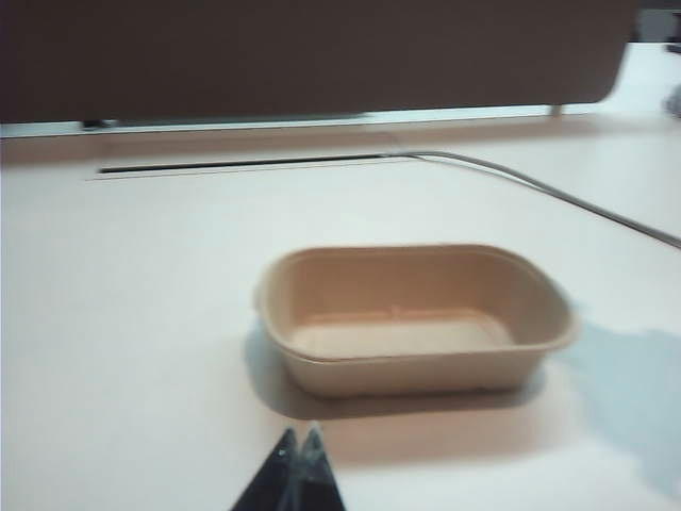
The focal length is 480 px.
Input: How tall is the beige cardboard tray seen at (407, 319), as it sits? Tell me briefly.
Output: It stands 4.9 cm high.
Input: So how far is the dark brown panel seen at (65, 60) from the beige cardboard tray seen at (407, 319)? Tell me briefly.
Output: It comes to 52.4 cm.
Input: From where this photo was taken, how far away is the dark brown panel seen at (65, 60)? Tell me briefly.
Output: I'd say 57.6 cm.
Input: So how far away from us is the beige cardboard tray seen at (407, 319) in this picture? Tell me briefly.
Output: I'd estimate 34.6 cm.
